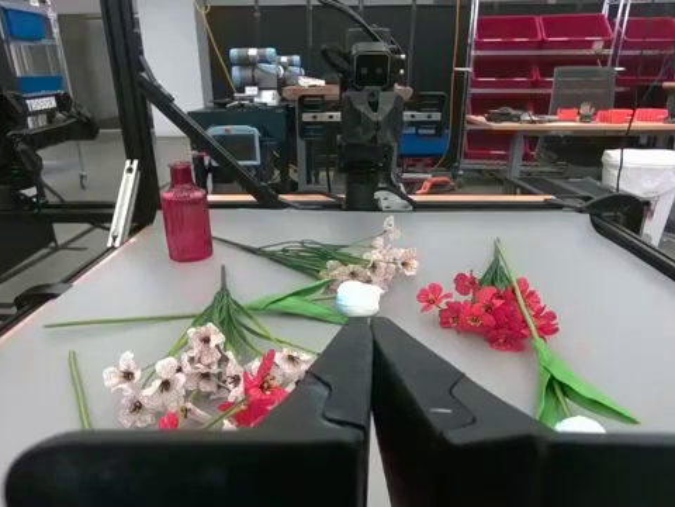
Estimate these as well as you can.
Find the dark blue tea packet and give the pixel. not in this picture
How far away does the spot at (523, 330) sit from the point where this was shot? 40.1 cm
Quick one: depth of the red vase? 58.1 cm
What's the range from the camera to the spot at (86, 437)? 3.4 cm
